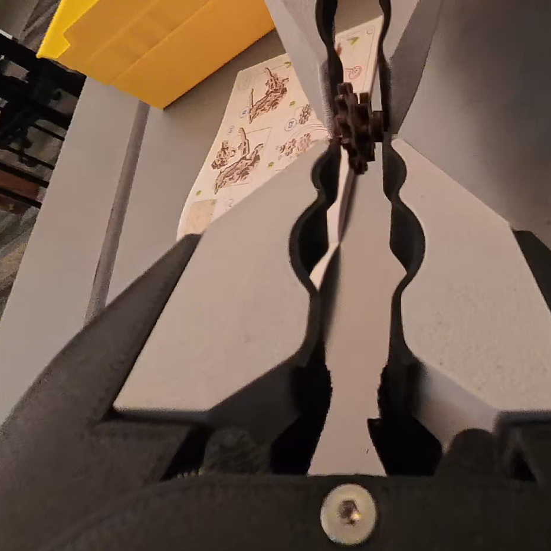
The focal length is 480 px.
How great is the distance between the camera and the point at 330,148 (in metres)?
0.118

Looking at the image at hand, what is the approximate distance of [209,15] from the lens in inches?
13.56

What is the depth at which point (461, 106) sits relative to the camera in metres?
0.210

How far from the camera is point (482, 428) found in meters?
0.065

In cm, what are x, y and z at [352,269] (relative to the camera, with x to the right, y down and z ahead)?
(3.8, -0.5, 22.9)

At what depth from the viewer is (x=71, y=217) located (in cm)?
49.6

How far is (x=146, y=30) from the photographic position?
1.175ft

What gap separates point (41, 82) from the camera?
217.6cm

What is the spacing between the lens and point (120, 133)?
0.494 meters

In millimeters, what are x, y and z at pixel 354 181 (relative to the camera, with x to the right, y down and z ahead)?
(43, -52, 247)

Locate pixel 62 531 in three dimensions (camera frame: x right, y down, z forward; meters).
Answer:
(-0.022, 0.026, 0.064)

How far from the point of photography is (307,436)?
219 mm
